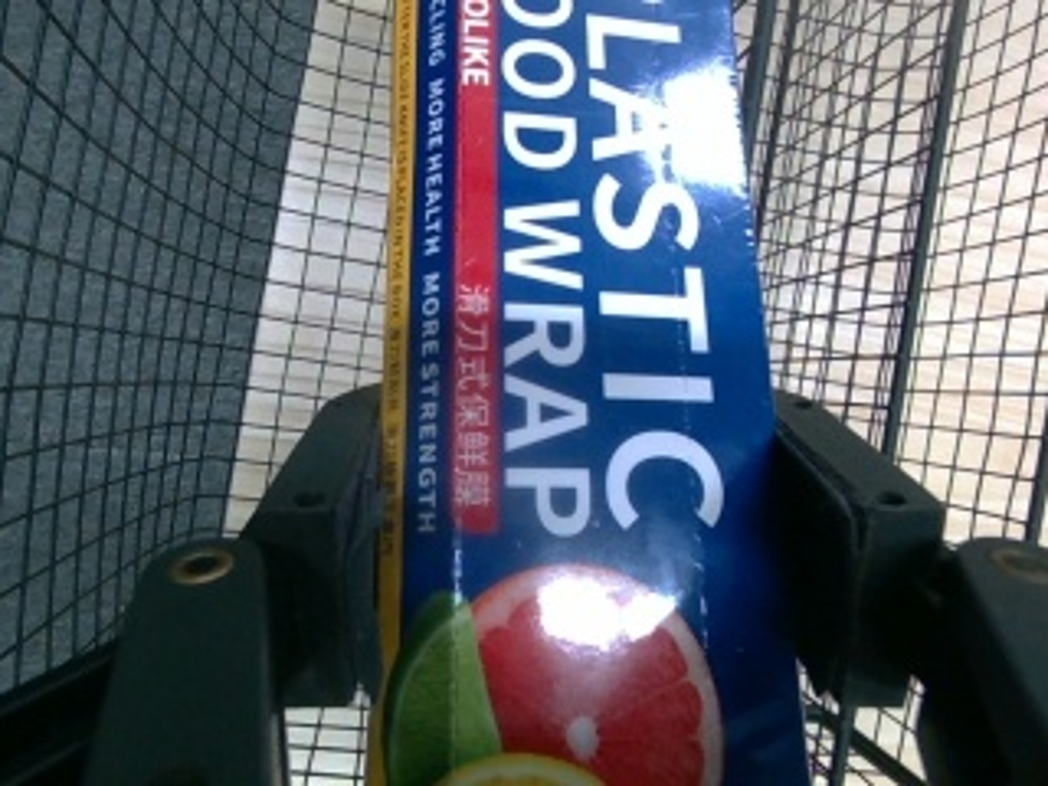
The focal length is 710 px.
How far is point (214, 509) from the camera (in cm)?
27.7
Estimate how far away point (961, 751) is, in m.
0.06
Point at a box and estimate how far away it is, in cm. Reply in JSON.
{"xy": [587, 659], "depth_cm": 7.7}
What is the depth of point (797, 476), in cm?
8.3
